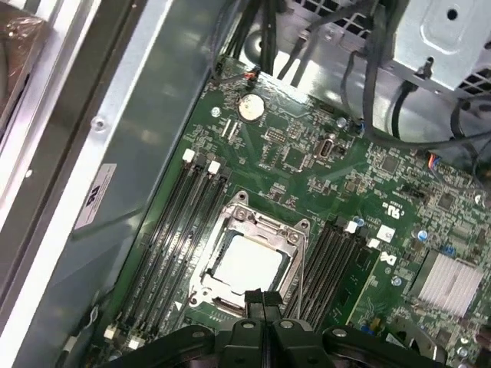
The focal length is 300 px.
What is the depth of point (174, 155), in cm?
24.2
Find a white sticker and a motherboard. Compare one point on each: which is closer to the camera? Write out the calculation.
White sticker: at (101, 183), depth ≈ 13.3 cm
Motherboard: at (277, 198), depth ≈ 24.8 cm
Depths: 13.3 < 24.8
Closer: white sticker
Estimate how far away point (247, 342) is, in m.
0.10
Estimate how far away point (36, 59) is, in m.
0.26
